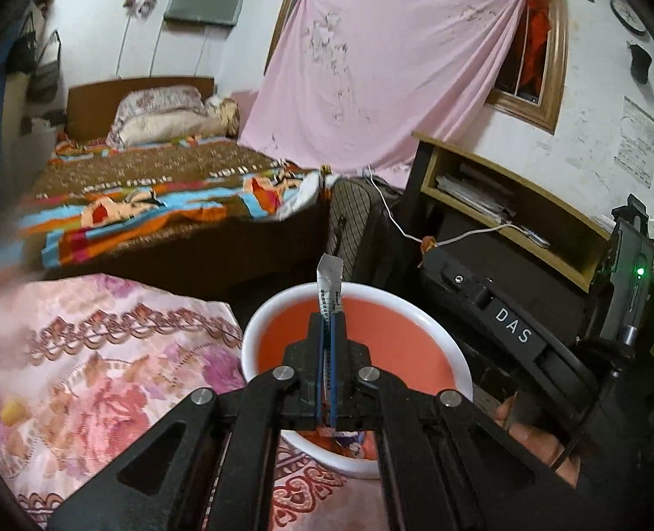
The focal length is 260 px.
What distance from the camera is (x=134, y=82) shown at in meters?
1.301

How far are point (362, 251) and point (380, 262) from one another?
70 millimetres

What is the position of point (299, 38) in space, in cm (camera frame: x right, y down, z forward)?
(-16.7, -138.6, 114.7)

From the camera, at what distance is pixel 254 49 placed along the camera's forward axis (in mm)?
1457

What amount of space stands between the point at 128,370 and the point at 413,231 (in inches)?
28.48

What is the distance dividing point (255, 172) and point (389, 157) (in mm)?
561

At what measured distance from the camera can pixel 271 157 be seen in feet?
4.368

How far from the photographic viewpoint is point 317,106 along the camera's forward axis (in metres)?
1.213

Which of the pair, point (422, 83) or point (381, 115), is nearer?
point (422, 83)

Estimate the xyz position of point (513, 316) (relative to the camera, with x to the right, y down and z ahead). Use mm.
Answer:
(77, 22, 86)

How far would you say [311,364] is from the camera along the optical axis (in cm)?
8.3

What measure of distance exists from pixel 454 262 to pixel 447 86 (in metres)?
0.985

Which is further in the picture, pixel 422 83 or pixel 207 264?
pixel 422 83

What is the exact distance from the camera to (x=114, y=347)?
15.7cm

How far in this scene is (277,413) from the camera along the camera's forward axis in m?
0.062

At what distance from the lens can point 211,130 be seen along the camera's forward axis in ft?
5.390

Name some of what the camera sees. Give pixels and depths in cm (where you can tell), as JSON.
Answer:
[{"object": "small yellow scrap", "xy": [11, 411]}, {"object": "floral pink cloth", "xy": [101, 360]}, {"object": "thin sachet wrapper", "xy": [329, 279], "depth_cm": 13.1}, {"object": "orange basin", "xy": [416, 351], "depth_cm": 36.1}]

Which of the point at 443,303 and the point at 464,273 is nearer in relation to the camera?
the point at 464,273
